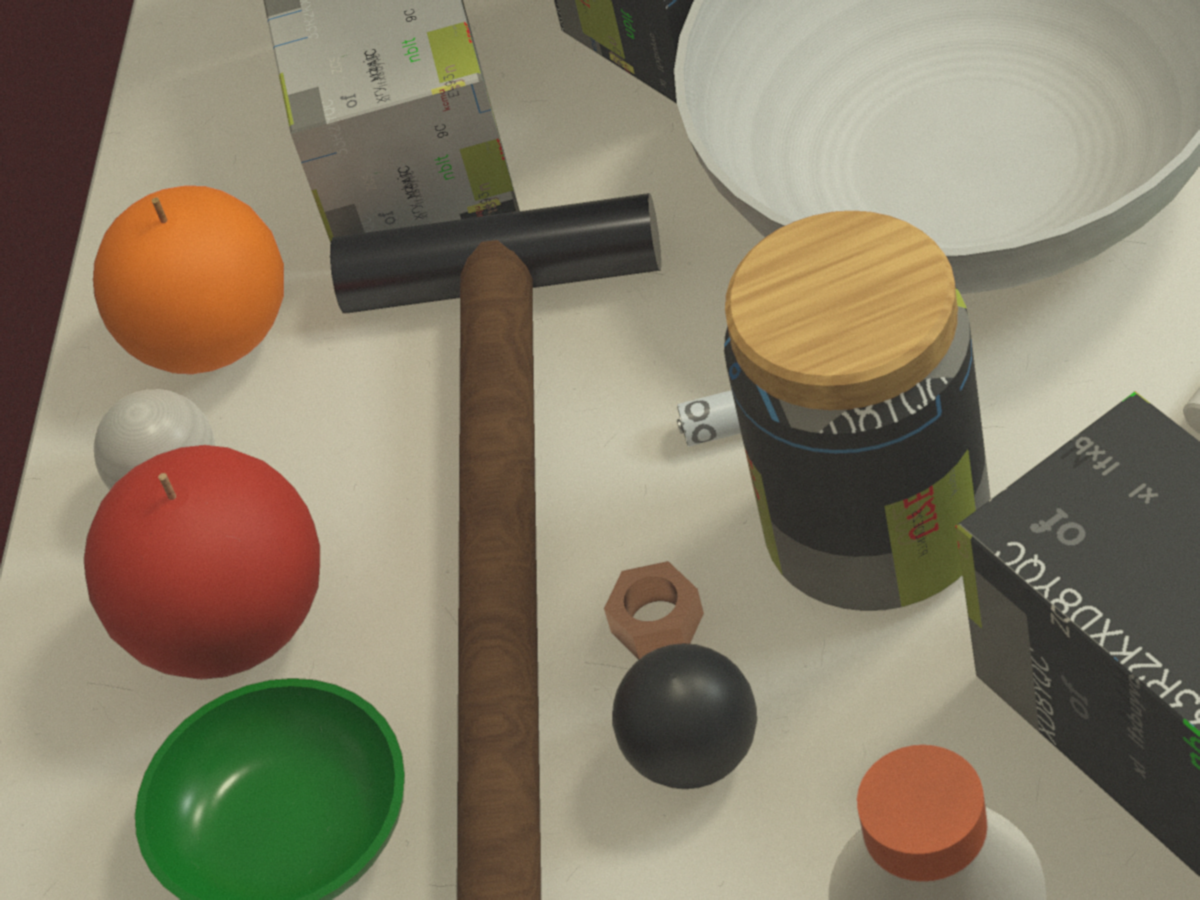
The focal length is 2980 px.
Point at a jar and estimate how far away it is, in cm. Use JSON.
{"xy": [856, 407], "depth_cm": 83.7}
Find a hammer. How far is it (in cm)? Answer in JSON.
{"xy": [497, 482], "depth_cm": 94.1}
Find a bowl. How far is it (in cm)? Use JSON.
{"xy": [950, 119], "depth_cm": 103.3}
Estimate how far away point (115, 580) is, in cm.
90.3
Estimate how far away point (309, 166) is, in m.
1.006
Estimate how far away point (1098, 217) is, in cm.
92.1
